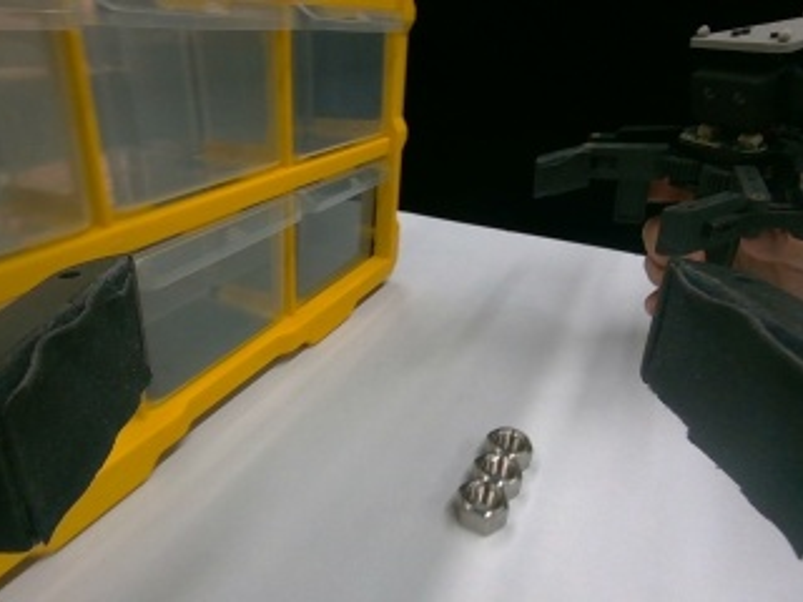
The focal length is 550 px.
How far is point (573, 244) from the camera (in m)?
0.561
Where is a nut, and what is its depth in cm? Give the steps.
Pixel: (495, 477)
Edge pixels: (470, 469), (518, 491)
Size in the image = √((518 - 470)² + (491 - 469)²) = 53 px
Actual size ≈ 2.4 cm
Depth = focal length · actual size / size in the image = 550 · 2.4 / 53 = 24.9 cm
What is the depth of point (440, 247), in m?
0.541
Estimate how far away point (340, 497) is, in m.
0.253
